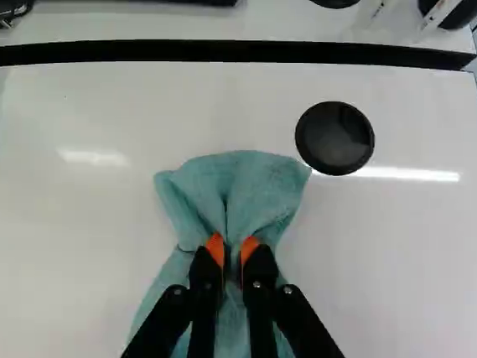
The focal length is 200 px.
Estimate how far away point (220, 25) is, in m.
0.247
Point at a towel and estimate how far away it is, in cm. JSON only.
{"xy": [235, 192], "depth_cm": 17.8}
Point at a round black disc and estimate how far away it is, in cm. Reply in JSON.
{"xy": [334, 137], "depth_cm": 22.9}
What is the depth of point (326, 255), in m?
0.210
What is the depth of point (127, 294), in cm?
20.7
